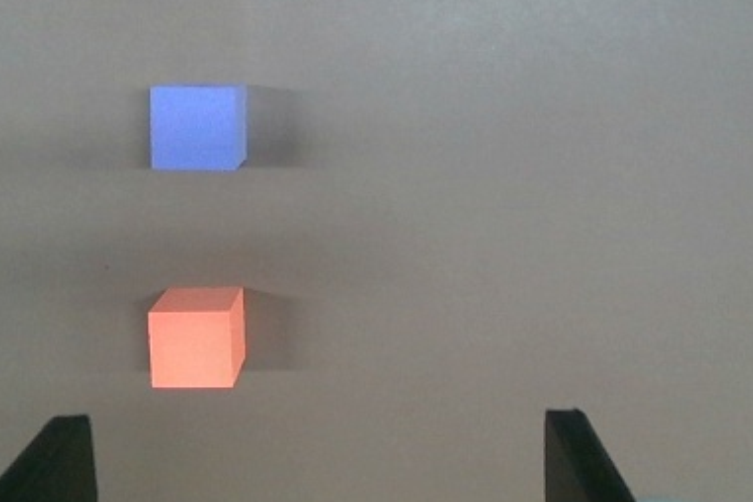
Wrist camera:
If the arm reached for the image centre instead of the blue block at (x=196, y=119), which way would it be off from the blue block at (x=196, y=119), right or left?
A. right B. left
A
To make the centring error on the blue block at (x=196, y=119) worse, should the camera be rotated left or right?
A. right B. left
A
